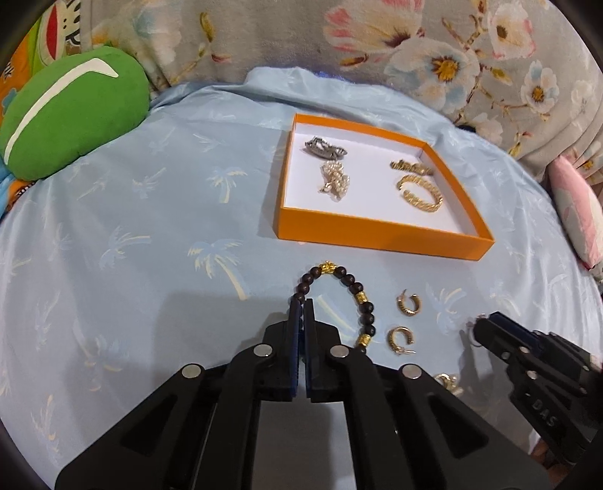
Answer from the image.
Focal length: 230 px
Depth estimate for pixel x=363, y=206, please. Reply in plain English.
Pixel x=363, y=206 sits about 21.3 cm away.

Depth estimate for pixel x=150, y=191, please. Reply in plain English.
Pixel x=150, y=191 sits about 18.8 cm away.

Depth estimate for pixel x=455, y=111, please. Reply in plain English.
Pixel x=455, y=111 sits about 39.7 cm away.

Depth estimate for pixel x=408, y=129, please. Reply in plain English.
Pixel x=408, y=129 sits about 32.9 cm away.

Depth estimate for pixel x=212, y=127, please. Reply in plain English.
Pixel x=212, y=127 sits about 27.6 cm away.

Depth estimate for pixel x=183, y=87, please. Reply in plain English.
Pixel x=183, y=87 sits about 35.1 cm away.

